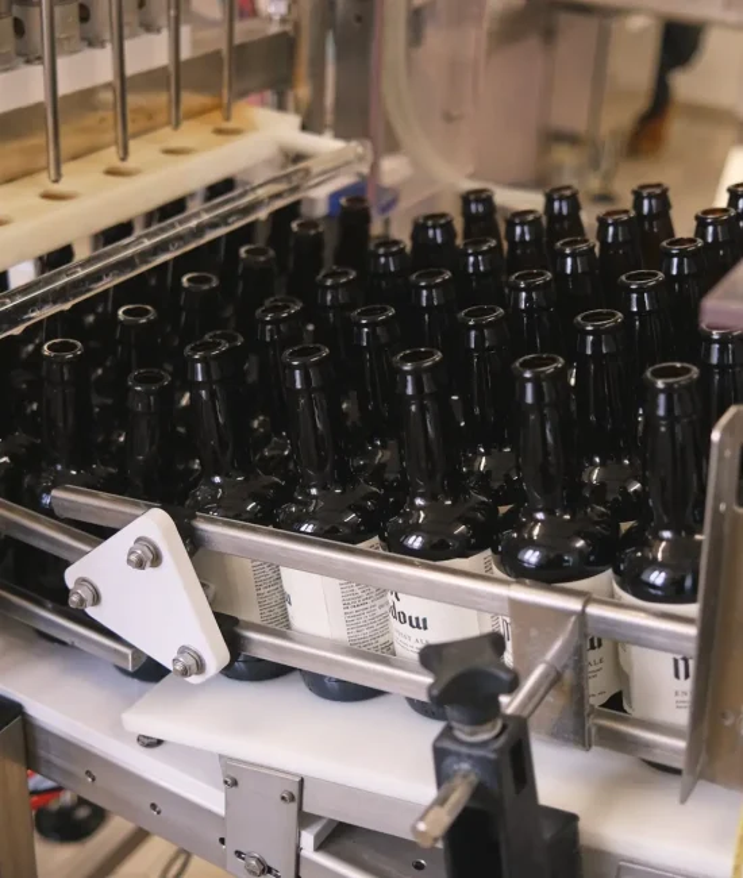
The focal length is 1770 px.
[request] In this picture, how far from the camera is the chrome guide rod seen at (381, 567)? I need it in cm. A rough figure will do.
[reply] Roughly 91 centimeters from the viewpoint.
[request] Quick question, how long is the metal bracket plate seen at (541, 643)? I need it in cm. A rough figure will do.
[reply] I'd put the metal bracket plate seen at (541, 643) at 8 centimeters.
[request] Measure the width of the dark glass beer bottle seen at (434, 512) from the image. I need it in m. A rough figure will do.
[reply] Somewhere near 0.06 meters.
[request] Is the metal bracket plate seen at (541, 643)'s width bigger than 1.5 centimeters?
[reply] yes
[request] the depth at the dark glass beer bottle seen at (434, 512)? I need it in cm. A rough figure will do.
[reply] About 99 centimeters from the camera.
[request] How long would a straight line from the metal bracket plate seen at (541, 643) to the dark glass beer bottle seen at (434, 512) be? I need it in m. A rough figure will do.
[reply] I get 0.12 meters.
